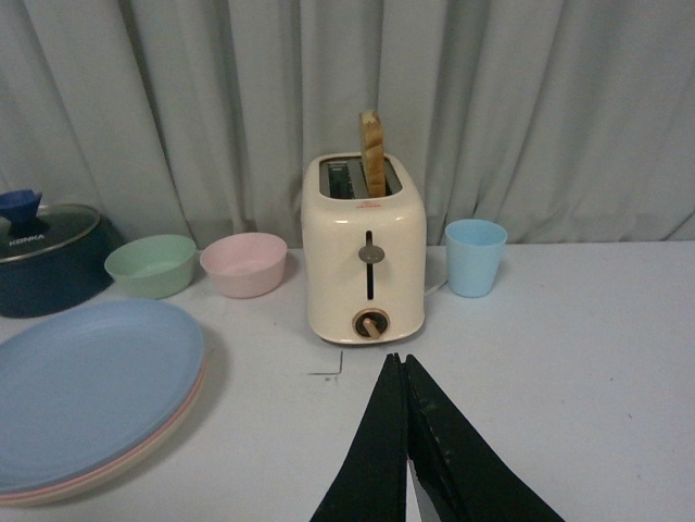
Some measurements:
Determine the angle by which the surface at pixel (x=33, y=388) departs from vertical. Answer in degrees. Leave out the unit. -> 90
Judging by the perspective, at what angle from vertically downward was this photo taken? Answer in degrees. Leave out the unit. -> 60
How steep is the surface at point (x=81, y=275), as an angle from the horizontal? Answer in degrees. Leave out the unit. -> 88
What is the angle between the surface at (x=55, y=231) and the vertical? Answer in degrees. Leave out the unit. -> 84
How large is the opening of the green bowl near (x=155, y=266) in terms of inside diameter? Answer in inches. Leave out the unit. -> 4.2
